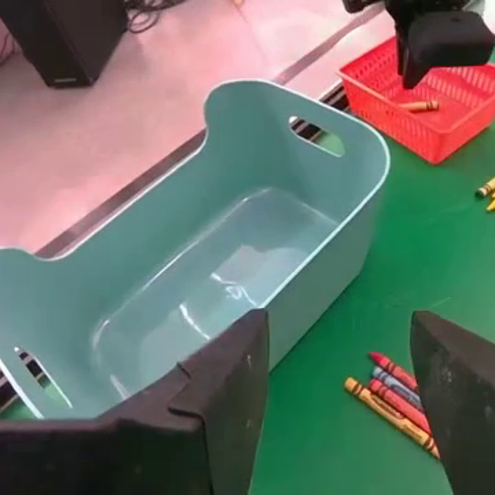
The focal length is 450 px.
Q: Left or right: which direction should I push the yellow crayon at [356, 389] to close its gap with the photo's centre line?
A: left
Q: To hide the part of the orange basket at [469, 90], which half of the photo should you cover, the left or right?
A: right
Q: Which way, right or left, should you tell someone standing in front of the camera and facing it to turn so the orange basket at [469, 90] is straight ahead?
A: left
